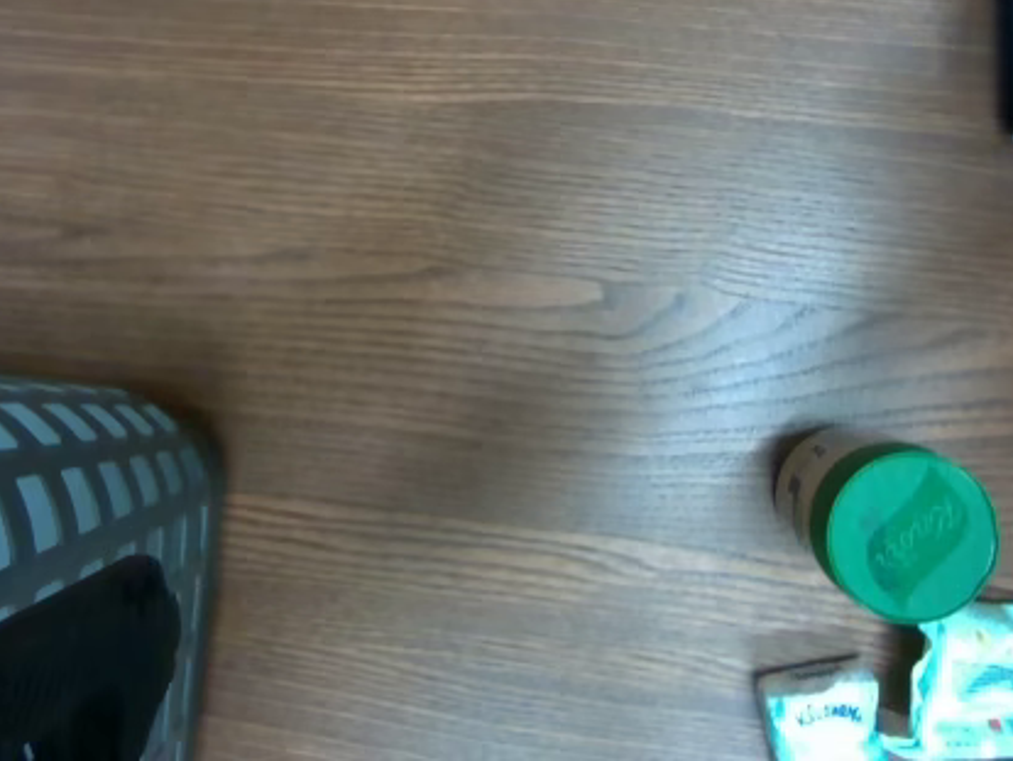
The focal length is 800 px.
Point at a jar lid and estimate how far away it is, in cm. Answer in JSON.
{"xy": [906, 532], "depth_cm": 29.7}
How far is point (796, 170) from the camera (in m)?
0.385
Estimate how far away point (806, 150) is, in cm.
38.5
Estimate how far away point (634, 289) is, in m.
0.387
